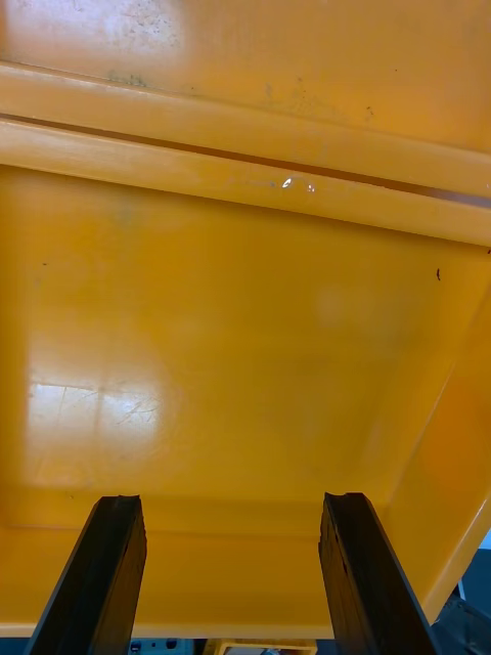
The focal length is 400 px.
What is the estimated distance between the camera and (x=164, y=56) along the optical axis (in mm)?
186

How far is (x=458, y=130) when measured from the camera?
0.688 feet

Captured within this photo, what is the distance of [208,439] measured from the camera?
0.282 m

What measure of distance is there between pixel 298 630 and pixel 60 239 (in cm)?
29.7

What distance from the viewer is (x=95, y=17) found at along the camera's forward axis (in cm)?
17.7

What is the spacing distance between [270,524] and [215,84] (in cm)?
31.2

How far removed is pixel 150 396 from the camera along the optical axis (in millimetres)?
263

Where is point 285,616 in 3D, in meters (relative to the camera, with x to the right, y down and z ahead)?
(0.035, 0.209, 0.277)

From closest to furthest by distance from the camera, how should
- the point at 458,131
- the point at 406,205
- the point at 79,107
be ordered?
the point at 79,107
the point at 406,205
the point at 458,131

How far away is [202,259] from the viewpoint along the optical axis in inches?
8.96

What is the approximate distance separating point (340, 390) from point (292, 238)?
0.368 feet

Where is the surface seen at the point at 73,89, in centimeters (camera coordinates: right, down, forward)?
(-5.5, -7.7, 13.4)

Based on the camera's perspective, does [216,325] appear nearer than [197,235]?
No

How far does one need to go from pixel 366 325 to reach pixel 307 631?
215 mm

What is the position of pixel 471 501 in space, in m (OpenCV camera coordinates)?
(0.146, 0.115, 0.247)

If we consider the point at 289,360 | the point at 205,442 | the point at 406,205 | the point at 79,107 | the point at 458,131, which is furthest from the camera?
the point at 205,442

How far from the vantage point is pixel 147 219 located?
8.49 inches

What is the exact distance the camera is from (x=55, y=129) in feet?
0.452

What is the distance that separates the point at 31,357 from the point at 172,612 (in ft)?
0.634

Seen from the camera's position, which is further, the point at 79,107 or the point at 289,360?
the point at 289,360

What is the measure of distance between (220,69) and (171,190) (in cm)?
8.3

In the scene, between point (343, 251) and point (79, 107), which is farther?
point (343, 251)

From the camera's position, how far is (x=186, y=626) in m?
0.262
